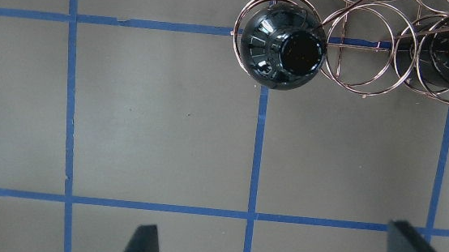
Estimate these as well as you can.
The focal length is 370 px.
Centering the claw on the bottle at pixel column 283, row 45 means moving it 11 mm right and 80 mm up.
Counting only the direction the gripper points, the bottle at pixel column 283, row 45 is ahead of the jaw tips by 59 mm.
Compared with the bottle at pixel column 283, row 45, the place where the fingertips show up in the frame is lower.
